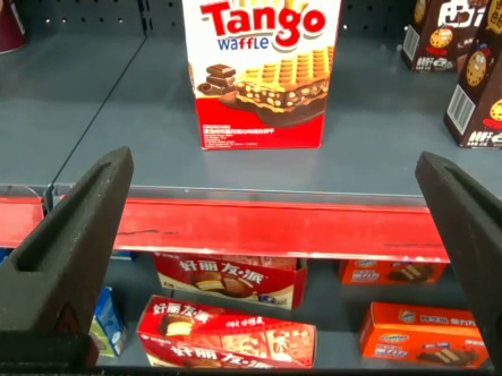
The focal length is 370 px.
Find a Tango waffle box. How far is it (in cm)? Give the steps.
Pixel: (261, 11)
Edges: (188, 58), (332, 58)
Size in pixels = 332 − 188 = 144 px
Real size ≈ 9.4 cm
Depth = focal length × real size / size in pixels = 370 × 9.4 / 144 = 24.2 cm
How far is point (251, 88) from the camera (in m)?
0.254
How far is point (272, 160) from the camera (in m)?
0.276
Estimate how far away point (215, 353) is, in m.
0.461
